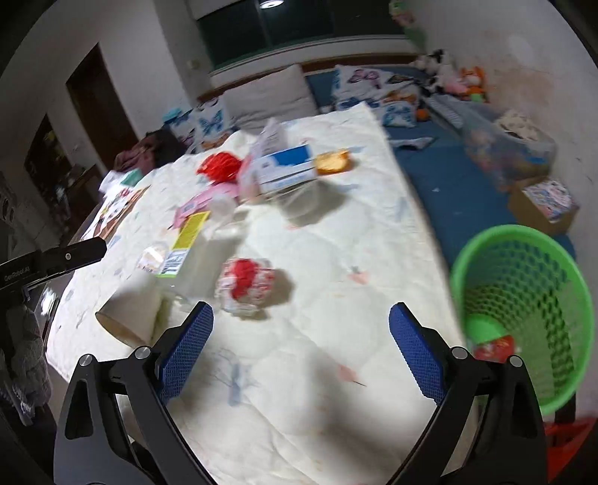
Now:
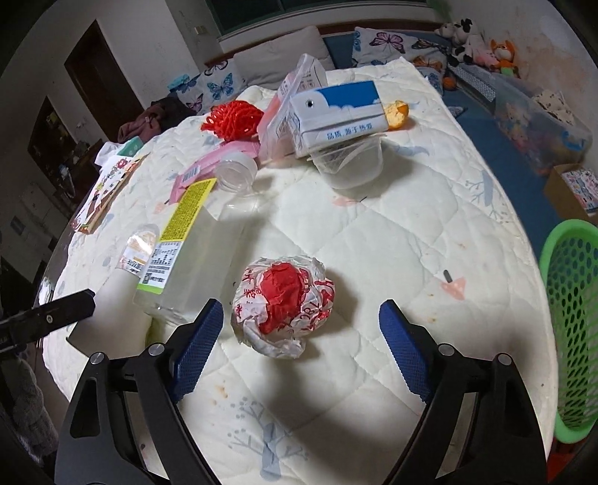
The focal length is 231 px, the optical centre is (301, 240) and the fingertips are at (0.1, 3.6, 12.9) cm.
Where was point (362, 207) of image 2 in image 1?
[303, 230]
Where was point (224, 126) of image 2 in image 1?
[214, 172]
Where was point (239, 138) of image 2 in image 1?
[226, 181]
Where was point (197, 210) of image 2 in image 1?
[196, 233]
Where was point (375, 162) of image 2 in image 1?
[312, 199]
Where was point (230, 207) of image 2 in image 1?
[218, 232]
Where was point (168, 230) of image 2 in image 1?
[177, 243]
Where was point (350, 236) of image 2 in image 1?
[293, 248]
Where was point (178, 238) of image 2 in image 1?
[185, 247]
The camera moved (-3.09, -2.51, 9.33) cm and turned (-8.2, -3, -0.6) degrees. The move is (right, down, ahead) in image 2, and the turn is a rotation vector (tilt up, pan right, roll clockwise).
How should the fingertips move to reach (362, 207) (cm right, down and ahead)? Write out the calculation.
Match in image 1: (303, 230)
Lens distortion: small
Corrected for the turn = (303, 230) rotated by (8.2, 3, 0.6) degrees = (316, 196)
Parallax in x = 316 - 362 = -46 px
Pixels from centre = 316 - 301 = 15 px
Depth = (focal length * move right - pixels from centre * move ahead) / parallax = (231 * (-3.09) - 15 * 9.33) / (-46) = (-713.79 - 139.95) / (-46) = -853.74 / (-46) = 18.6 cm
Right of the camera ≈ 5.1 cm
Down from the camera ≈ -2.7 cm
Offset = (right, down, depth) - fingertips = (5.1, -2.7, 18.6) - (0.1, 3.6, 12.9) = (5.0, -6.3, 5.7) cm
Between the fingers? no
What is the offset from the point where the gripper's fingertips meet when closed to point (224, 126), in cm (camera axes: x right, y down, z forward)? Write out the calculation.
Match in image 1: (214, 172)
Lens distortion: too large to triangulate
Estimated depth ≈ 24.4 cm
Right of the camera ≈ -9.3 cm
Down from the camera ≈ -13.8 cm
Offset = (right, down, depth) - fingertips = (-9.3, -13.8, 24.4) - (0.1, 3.6, 12.9) = (-9.4, -17.4, 11.5) cm
Between the fingers? no
